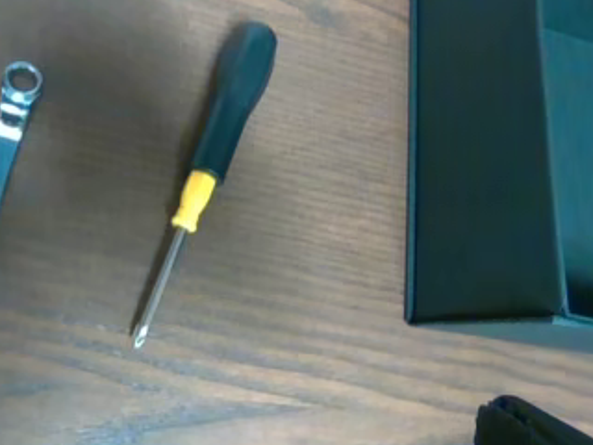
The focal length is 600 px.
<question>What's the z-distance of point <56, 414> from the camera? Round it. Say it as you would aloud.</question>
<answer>twenty-one centimetres</answer>
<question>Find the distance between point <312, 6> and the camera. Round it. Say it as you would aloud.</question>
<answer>thirty centimetres</answer>
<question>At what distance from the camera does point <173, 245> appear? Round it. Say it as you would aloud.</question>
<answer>twenty-four centimetres</answer>
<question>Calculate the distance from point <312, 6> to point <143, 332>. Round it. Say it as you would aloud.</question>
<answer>eighteen centimetres</answer>
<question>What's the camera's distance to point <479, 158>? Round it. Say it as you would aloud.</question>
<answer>twenty-seven centimetres</answer>
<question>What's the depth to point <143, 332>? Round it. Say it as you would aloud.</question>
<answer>twenty-three centimetres</answer>
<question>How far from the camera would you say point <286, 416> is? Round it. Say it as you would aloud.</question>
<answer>twenty-five centimetres</answer>
